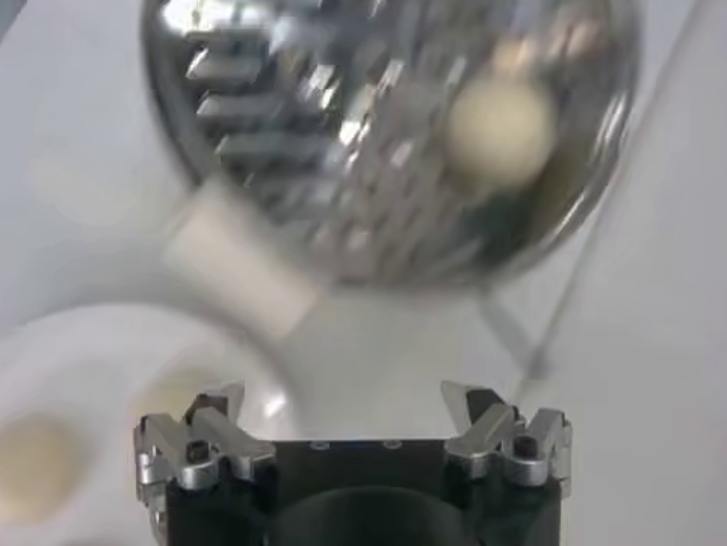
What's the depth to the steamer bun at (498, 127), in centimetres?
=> 32.8 centimetres.
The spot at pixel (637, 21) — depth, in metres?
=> 0.625 metres.
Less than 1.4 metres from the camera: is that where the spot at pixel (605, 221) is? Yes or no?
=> Yes.
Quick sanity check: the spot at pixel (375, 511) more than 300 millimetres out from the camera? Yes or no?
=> No.
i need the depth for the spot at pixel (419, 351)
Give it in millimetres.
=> 521 millimetres.
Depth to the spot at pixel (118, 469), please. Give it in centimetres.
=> 40.7 centimetres.
